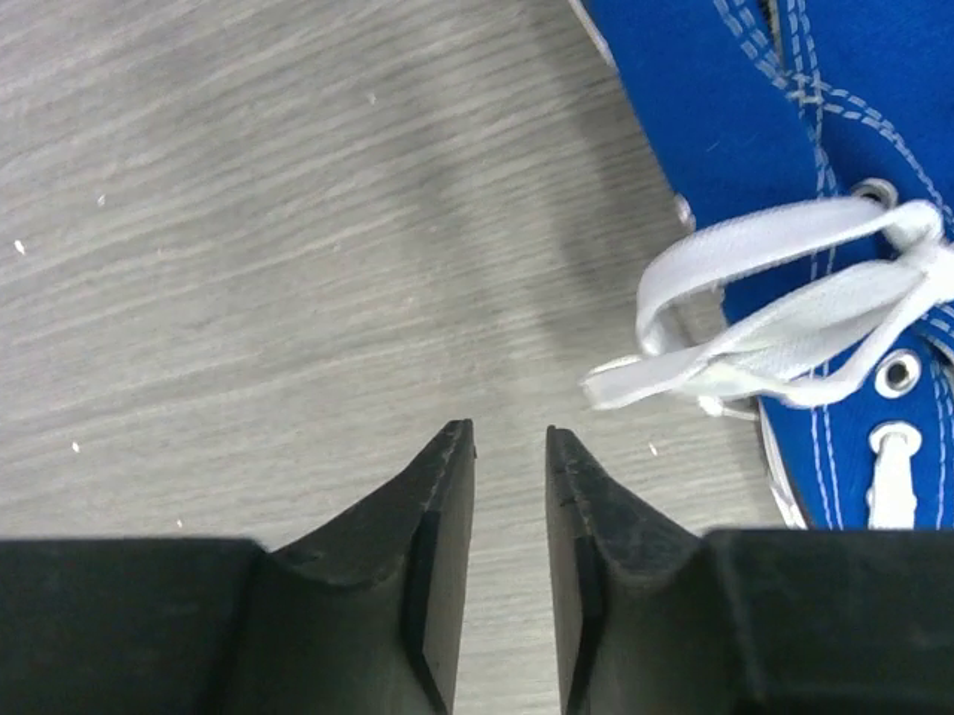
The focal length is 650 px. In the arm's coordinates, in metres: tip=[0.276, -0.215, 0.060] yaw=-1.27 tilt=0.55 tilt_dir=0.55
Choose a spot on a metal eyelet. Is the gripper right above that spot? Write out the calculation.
Metal eyelet: pixel (896, 379)
Spot straight below the gripper: (529, 369)
Offset right in the image ≈ 0.082 m
Offset up in the image ≈ 0.020 m
Image right, in the arm's axes = (cos(yaw), sin(yaw)) = (cos(-1.27), sin(-1.27)) = (0.296, -0.955)
Image up, in the arm's axes = (-sin(yaw), cos(yaw)) = (0.955, 0.296)
Move = offset right * image right + offset up * image up = 0.082 * (0.296, -0.955) + 0.020 * (0.955, 0.296) = (0.043, -0.072) m
Target = tip + move = (0.276, -0.215) + (0.043, -0.072) = (0.319, -0.287) m
Length of the move = sqrt(0.043^2 + (-0.072)^2) = 0.084 m
Lined up (within 0.02 m)? 0.084 >= 0.02, so no
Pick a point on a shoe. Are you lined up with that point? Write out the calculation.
Shoe: pixel (932, 346)
Spot straight below the gripper: (529, 369)
Offset right in the image ≈ 0.087 m
Offset up in the image ≈ 0.027 m
Image right, in the arm's axes = (cos(yaw), sin(yaw)) = (cos(-1.27), sin(-1.27)) = (0.296, -0.955)
Image up, in the arm's axes = (-sin(yaw), cos(yaw)) = (0.955, 0.296)
Move = offset right * image right + offset up * image up = 0.087 * (0.296, -0.955) + 0.027 * (0.955, 0.296) = (0.052, -0.075) m
Target = tip + move = (0.276, -0.215) + (0.052, -0.075) = (0.328, -0.290) m
Length of the move = sqrt(0.052^2 + (-0.075)^2) = 0.091 m
Lined up (within 0.02 m)? 0.091 >= 0.02, so no
